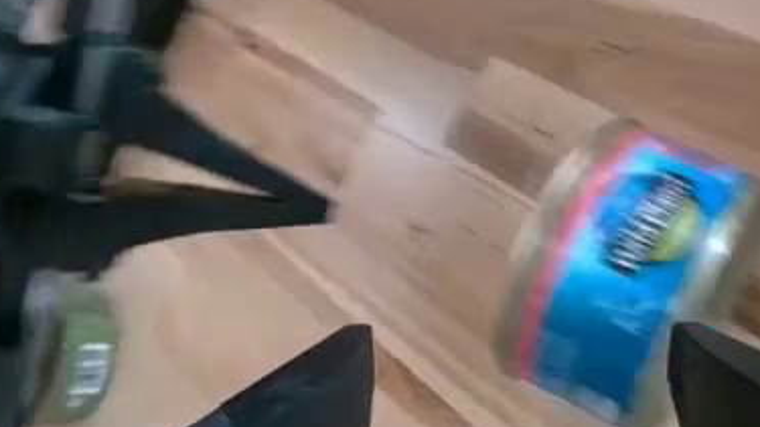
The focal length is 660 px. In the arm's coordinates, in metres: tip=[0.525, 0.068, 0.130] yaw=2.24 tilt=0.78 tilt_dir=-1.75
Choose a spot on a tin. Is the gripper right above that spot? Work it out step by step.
Tin: at (639, 243)
Going straight down, the gripper lands at: (649, 353)
Offset right in the image ≈ 0.000 m
Offset up in the image ≈ 0.026 m
Image right, in the arm's axes = (cos(yaw), sin(yaw)) = (cos(2.24), sin(2.24)) = (-0.620, 0.784)
Image up, in the arm's axes = (-sin(yaw), cos(yaw)) = (-0.784, -0.620)
Move = offset right * image right + offset up * image up = 0.000 * (-0.620, 0.784) + 0.026 * (-0.784, -0.620) = (-0.020, -0.016) m
Target = tip + move = (0.525, 0.068) + (-0.020, -0.016) = (0.505, 0.052) m
Length of the move = sqrt((-0.020)^2 + (-0.016)^2) = 0.026 m
Lined up (within 0.02 m)? 0.026 >= 0.02, so no
